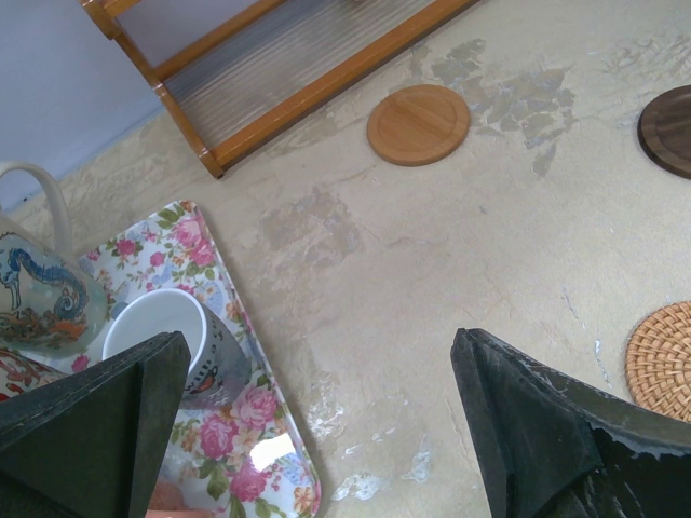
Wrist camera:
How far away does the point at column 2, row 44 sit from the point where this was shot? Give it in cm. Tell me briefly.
Roughly 43.1 centimetres from the viewpoint.
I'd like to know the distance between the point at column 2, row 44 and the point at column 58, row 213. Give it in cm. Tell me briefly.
Estimated: 19.1 centimetres.
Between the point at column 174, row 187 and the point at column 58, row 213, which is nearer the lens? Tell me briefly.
The point at column 58, row 213 is closest.
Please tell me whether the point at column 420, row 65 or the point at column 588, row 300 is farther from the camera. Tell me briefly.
the point at column 420, row 65
